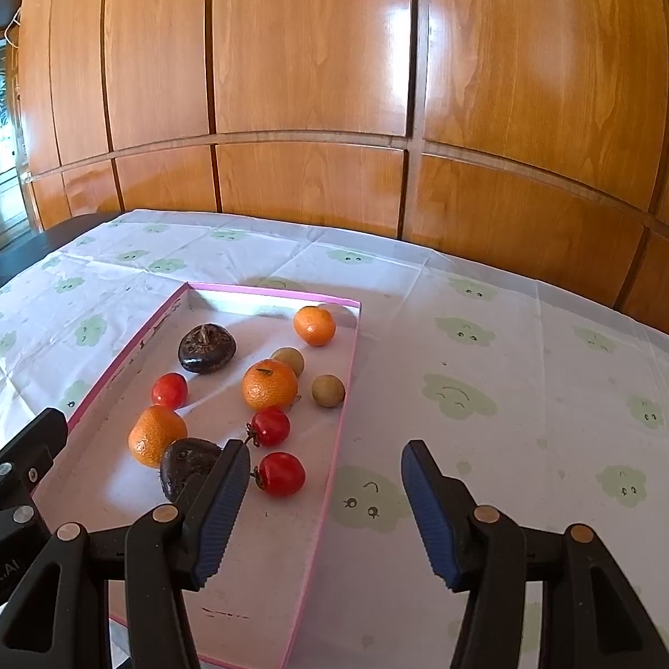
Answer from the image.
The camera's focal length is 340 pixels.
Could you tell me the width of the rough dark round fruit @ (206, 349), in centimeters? 4.8 centimeters.
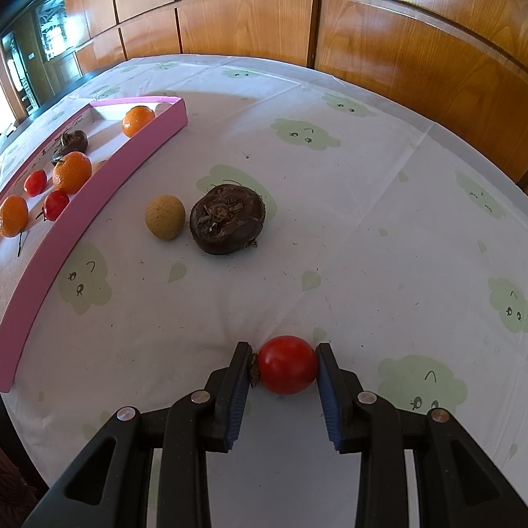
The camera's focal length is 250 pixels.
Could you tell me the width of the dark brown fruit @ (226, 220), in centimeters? 4.3 centimeters.
